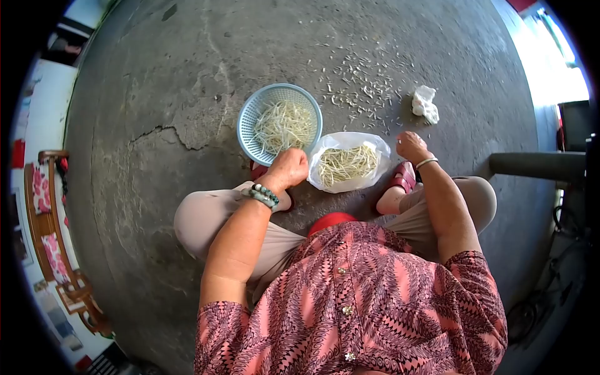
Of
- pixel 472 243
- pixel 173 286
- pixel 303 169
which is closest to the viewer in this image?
pixel 472 243

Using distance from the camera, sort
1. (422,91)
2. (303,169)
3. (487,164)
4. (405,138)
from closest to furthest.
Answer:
1. (303,169)
2. (405,138)
3. (422,91)
4. (487,164)

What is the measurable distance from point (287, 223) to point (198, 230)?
487 mm

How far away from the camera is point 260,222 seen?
12.55 inches

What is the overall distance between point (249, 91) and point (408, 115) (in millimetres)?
675

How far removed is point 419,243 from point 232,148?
730 mm

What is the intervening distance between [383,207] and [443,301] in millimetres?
498

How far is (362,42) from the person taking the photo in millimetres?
669

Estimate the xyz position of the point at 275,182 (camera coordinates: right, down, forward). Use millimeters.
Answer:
(-54, -1, 340)

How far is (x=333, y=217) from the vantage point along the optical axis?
68.9cm

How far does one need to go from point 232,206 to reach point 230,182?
1.404 ft

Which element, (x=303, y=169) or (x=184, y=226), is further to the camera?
(x=303, y=169)

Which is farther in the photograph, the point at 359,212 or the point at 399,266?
the point at 359,212

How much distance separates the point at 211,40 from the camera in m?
0.716

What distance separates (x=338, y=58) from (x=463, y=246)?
79.2 centimetres

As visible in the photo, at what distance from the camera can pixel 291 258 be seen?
0.376 m

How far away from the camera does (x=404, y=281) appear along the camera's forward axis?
0.201m

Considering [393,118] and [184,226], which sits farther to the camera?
[393,118]

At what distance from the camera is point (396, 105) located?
685 millimetres

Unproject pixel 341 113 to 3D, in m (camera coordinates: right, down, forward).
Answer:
(0.137, -0.268, 0.695)

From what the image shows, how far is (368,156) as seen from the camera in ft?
2.125

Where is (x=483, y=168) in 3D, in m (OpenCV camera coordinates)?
(0.968, -0.081, 0.711)

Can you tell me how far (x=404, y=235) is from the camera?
1.220 feet
